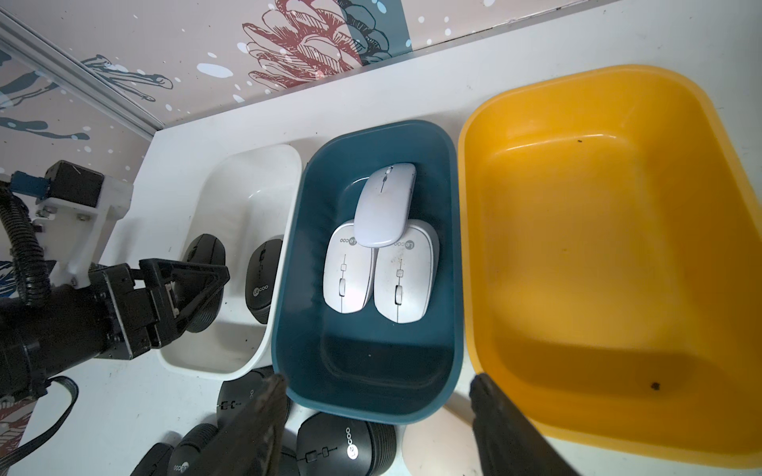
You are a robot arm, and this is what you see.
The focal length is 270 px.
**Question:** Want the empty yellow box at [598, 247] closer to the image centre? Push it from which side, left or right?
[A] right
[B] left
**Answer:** A

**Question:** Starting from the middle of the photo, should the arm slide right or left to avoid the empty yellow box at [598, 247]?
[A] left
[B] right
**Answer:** A

